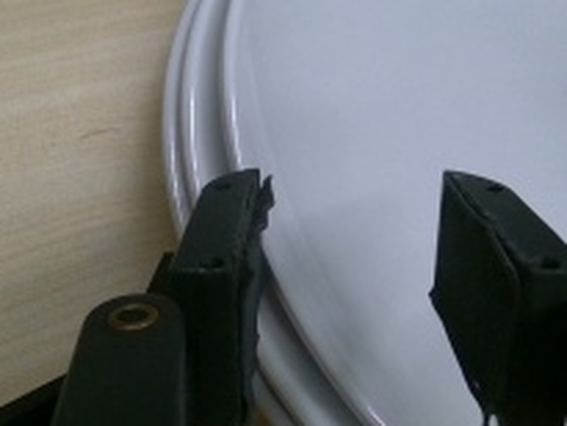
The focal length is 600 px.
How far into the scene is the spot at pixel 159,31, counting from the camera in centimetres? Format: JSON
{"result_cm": 16.0}
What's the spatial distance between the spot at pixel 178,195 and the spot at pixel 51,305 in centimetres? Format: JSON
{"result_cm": 3.5}
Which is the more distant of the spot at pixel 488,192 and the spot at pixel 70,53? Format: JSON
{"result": "spot at pixel 70,53"}
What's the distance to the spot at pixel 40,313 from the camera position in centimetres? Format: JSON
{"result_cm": 12.1}
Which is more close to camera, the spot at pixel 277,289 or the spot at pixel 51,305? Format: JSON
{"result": "spot at pixel 277,289"}
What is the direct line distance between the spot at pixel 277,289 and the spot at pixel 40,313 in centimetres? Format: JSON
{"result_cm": 5.1}
